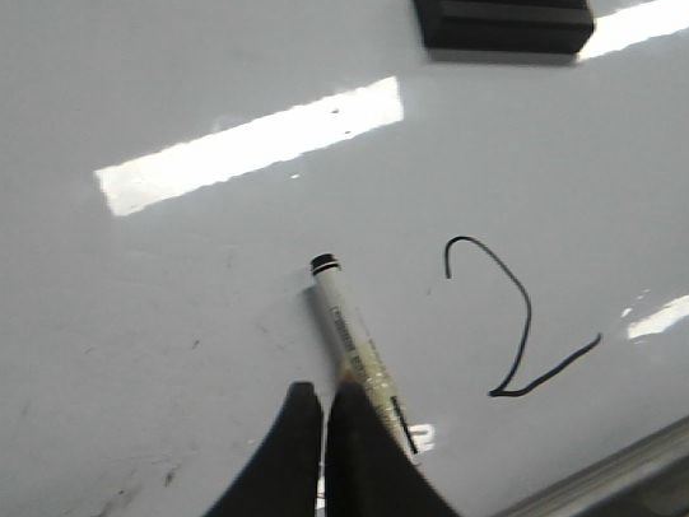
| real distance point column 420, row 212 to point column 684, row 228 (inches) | 6.8 |
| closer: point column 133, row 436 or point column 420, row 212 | point column 133, row 436 |
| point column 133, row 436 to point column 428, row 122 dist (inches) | 9.7 |
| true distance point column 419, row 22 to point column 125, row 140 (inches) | 8.3 |
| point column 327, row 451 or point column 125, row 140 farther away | point column 125, row 140 |
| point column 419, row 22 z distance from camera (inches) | 16.6 |
